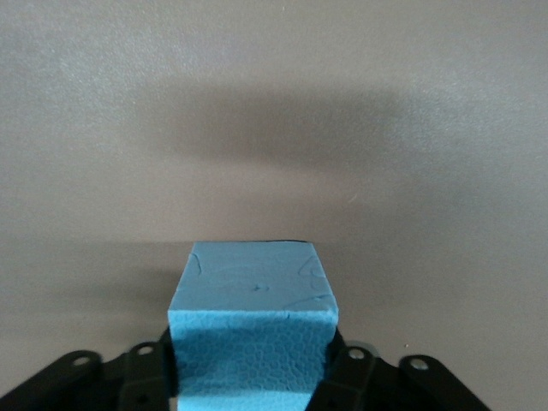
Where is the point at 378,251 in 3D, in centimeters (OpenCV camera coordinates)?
(5.4, 2.3, 17.8)

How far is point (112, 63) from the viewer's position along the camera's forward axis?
13.6cm

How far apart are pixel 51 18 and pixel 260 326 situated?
14.3 cm

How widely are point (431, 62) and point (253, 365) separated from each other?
5.96 inches

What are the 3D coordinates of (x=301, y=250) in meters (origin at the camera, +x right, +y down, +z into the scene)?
(0.012, 0.020, 0.162)

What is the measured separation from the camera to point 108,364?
114 mm

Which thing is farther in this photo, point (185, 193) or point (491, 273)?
point (491, 273)

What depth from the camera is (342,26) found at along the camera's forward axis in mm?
142

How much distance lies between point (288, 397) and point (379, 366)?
40 mm

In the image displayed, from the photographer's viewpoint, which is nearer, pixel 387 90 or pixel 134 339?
pixel 387 90

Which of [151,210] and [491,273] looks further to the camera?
[491,273]

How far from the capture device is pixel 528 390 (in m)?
0.224

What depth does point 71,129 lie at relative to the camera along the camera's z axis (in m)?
0.142

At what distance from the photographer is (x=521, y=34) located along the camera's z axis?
15.2cm

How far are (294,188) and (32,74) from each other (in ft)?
0.395

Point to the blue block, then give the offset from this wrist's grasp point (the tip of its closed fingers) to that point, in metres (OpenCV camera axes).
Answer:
(253, 292), offset (0.001, -0.030, -0.036)

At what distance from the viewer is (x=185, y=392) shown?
4.96 inches

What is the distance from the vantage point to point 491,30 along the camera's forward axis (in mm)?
150
